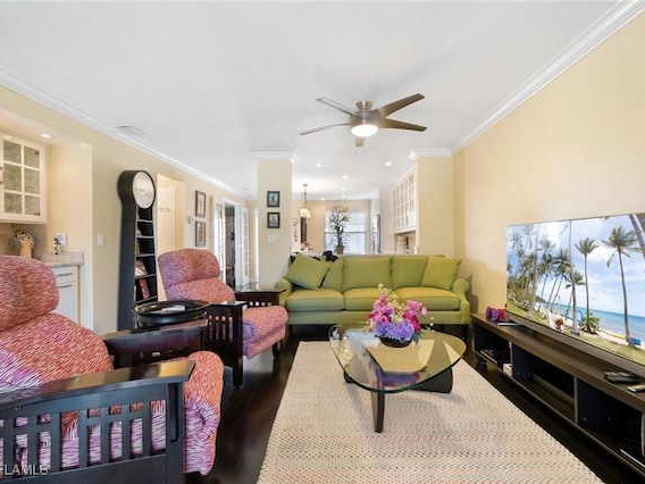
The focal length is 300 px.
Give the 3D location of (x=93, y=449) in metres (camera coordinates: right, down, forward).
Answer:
(-0.82, 0.75, 1.11)

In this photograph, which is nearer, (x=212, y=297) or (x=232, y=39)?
(x=232, y=39)

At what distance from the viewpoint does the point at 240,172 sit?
18.7 feet

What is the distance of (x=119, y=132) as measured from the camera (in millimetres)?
3634

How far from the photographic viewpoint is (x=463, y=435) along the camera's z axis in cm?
167

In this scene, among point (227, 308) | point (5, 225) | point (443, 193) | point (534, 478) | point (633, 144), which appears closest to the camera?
point (534, 478)

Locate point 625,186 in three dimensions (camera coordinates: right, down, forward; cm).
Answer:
(182, -33, 171)

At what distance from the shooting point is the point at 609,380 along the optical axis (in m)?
1.42

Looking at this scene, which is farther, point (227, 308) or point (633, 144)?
point (227, 308)

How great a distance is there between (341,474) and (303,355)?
5.16 ft

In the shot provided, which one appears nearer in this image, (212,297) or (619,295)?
(619,295)

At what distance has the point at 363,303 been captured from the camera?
3467mm

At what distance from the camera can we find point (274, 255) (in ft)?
14.8

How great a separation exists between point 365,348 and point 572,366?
47.8 inches

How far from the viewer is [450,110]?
9.84 ft

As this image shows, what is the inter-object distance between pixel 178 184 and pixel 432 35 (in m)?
4.64

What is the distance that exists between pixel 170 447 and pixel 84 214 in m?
3.09

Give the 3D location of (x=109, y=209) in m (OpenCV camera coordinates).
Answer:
(-2.49, -0.38, 3.59)

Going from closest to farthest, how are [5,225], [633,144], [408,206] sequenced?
1. [633,144]
2. [5,225]
3. [408,206]

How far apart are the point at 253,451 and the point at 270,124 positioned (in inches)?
119

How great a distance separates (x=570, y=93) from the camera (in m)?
2.11

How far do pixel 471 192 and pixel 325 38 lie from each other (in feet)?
8.99

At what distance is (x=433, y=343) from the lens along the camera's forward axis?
87.0 inches
